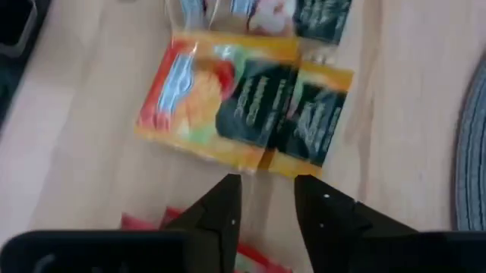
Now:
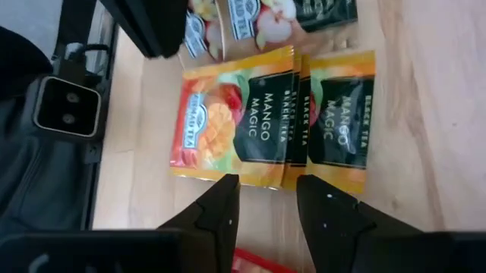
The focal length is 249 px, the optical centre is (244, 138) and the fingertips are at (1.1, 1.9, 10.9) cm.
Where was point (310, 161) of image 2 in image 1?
[277, 150]
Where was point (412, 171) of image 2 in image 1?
[353, 177]
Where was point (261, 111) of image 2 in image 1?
[253, 93]
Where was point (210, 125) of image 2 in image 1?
[194, 93]
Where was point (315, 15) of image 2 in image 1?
[309, 23]
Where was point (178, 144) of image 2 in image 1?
[152, 103]
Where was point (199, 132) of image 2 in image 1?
[179, 97]
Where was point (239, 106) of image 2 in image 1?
[230, 82]
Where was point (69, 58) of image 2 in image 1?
out of view
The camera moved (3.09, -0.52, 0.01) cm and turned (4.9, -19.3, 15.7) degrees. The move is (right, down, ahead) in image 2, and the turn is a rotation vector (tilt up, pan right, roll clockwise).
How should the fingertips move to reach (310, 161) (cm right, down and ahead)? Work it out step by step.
Same point in image 1: (277, 150)
Lens distortion: small
Corrected for the turn = (277, 150) rotated by (-4.9, 19.3, -15.7) degrees = (375, 151)
Parallax in x = 375 - 310 = 65 px
Pixels from centre = 375 - 244 = 131 px
Depth = (focal length · move right - pixels from centre · move ahead) / parallax = (249 · 3.09 - 131 · 0.01) / 65 = (769.41 - 1.31) / 65 = 768.1 / 65 = 11.8 cm
Right of the camera = (x - centre x) · depth / focal length = (310 - 244) · 11.8 / 249 = 3.1 cm
Down from the camera = (y - centre y) · depth / focal length = (161 - 138) · 11.8 / 249 = 1.1 cm
From the fingertips = (right, down, depth) - fingertips = (3.1, 1.1, 11.8) - (1.1, 1.9, 10.9) = (2.0, -0.8, 0.9) cm
Would the fingertips close on that exact spot? maybe
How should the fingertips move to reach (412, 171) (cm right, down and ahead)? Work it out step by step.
Same point in image 1: (353, 177)
Lens distortion: small
Corrected for the turn = (353, 177) rotated by (-4.9, 19.3, -15.7) degrees = (490, 159)
Parallax in x = 490 - 412 = 78 px
Pixels from centre = 490 - 244 = 246 px
Depth = (focal length · move right - pixels from centre · move ahead) / parallax = (249 · 3.09 - 246 · 0.01) / 78 = (769.41 - 2.46) / 78 = 766.95 / 78 = 9.8 cm
Right of the camera = (x - centre x) · depth / focal length = (412 - 244) · 9.8 / 249 = 6.6 cm
Down from the camera = (y - centre y) · depth / focal length = (171 - 138) · 9.8 / 249 = 1.3 cm
From the fingertips = (right, down, depth) - fingertips = (6.6, 1.3, 9.8) - (1.1, 1.9, 10.9) = (5.5, -0.6, -1.1) cm
Would the fingertips close on that exact spot? no
